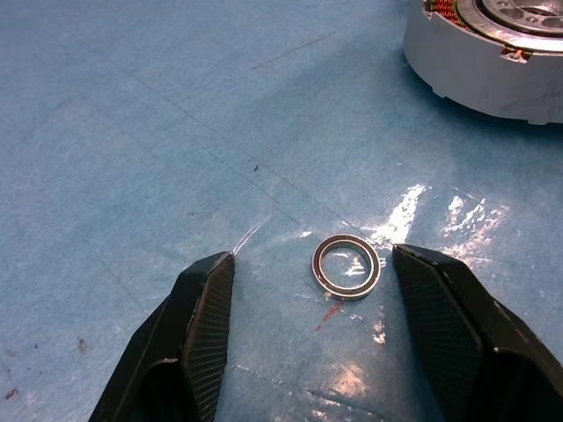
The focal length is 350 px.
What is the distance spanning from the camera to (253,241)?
11.6 cm

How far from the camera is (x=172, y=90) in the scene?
16.9 centimetres

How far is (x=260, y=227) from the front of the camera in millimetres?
119

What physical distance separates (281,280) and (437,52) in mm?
104

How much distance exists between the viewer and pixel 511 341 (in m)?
0.061

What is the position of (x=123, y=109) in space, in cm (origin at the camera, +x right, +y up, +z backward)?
(-7.5, 5.1, -16.4)

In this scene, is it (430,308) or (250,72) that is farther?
(250,72)

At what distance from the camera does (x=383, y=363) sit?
92 millimetres

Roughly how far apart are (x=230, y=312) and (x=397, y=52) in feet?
0.491

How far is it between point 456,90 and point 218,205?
0.327 feet

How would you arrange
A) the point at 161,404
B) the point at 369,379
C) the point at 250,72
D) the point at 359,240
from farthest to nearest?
the point at 250,72 → the point at 359,240 → the point at 369,379 → the point at 161,404

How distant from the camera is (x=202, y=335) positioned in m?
0.073

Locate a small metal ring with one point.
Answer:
(345,266)

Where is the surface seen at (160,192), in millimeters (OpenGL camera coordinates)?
(-46, 9, -132)

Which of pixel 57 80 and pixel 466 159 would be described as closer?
pixel 466 159

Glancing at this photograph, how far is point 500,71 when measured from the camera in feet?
0.391

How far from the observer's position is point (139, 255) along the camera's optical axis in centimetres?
11.7
